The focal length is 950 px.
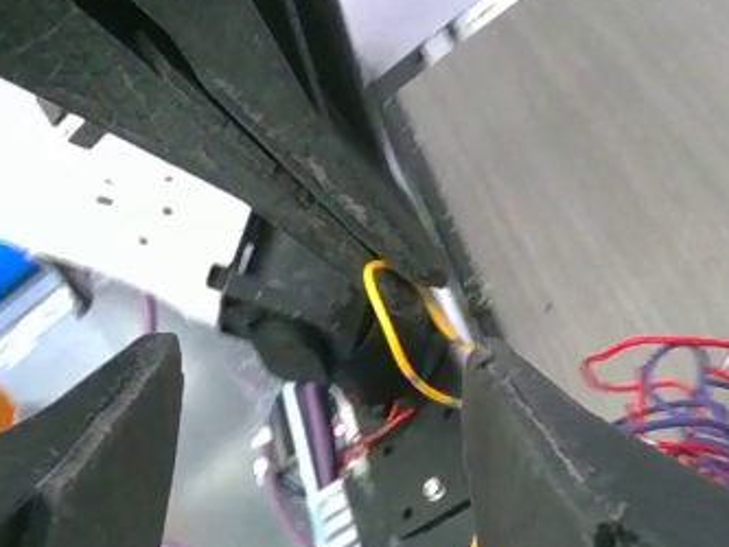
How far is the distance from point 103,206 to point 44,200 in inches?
1.08

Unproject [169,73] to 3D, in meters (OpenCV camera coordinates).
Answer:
(-0.034, -0.035, 0.165)

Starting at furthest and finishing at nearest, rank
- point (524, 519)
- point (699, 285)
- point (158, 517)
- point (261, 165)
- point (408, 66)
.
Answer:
point (408, 66) > point (699, 285) > point (261, 165) > point (158, 517) > point (524, 519)

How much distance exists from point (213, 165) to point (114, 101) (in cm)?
2.1

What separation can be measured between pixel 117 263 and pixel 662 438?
267 mm

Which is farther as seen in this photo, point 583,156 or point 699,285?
point 583,156

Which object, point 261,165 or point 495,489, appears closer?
point 495,489

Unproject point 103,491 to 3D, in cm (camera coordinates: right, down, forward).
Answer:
(-2.8, 2.3, 10.1)

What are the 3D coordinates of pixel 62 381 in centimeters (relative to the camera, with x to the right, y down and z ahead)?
(-24.5, 8.7, 76.1)

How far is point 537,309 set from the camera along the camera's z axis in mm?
522

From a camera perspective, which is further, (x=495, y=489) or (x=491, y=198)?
(x=491, y=198)

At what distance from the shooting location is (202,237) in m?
0.445

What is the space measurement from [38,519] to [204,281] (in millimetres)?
363

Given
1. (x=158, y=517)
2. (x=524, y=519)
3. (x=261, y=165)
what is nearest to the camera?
(x=524, y=519)

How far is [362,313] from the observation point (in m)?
0.462

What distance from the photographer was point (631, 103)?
552 millimetres

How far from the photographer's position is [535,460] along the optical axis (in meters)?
0.097

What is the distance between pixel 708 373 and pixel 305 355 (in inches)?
7.41

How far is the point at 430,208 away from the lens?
61.4cm

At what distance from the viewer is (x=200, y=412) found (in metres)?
0.644

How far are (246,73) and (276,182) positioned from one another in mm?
21

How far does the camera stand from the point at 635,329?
1.573 feet

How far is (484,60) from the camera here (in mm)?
648
